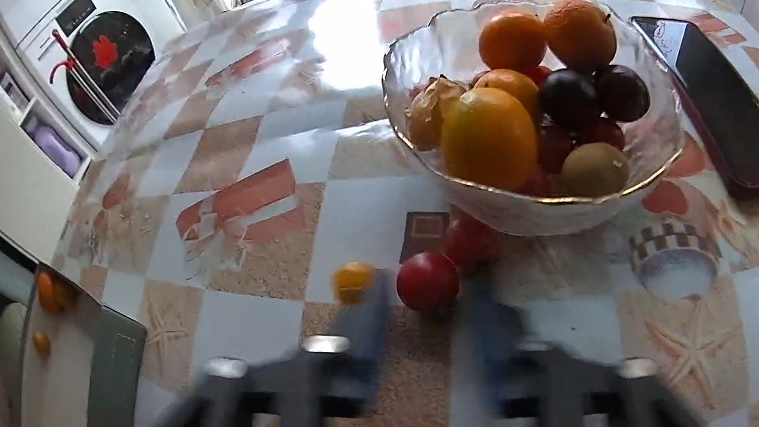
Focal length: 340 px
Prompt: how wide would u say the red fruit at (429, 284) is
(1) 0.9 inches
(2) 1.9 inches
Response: (1) 0.9 inches

